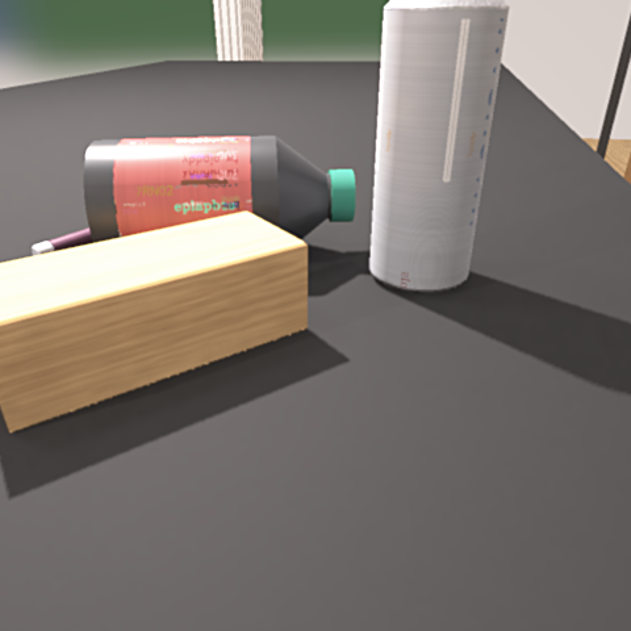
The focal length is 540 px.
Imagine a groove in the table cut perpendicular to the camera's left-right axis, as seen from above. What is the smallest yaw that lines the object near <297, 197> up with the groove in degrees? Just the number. 85
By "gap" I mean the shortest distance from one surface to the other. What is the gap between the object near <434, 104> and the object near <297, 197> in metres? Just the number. 0.014
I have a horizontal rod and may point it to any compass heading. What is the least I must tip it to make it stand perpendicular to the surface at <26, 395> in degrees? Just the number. 0
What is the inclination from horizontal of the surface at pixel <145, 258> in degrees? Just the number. 0
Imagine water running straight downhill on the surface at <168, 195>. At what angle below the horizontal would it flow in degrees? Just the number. 68
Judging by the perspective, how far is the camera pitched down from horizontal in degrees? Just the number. 29
